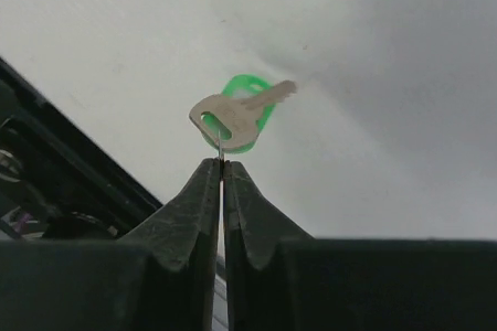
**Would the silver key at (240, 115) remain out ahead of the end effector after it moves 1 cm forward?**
yes

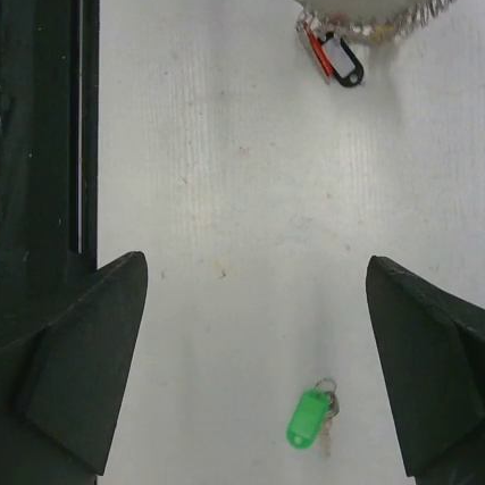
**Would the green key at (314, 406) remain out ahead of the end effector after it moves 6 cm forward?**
no

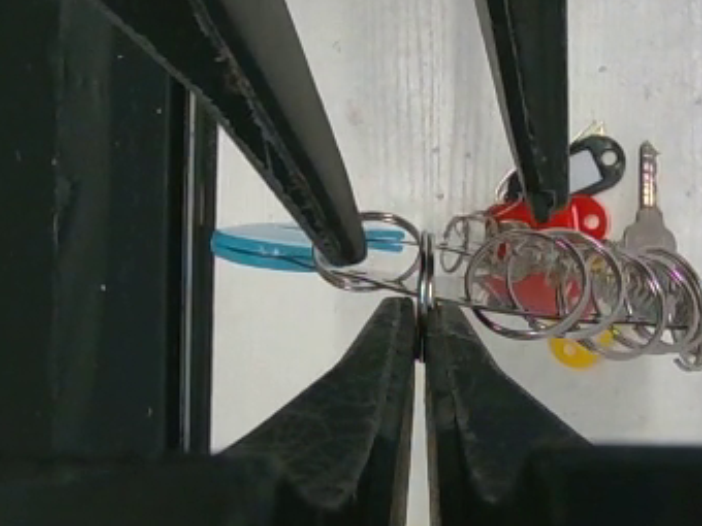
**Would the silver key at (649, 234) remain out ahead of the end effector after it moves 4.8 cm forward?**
yes

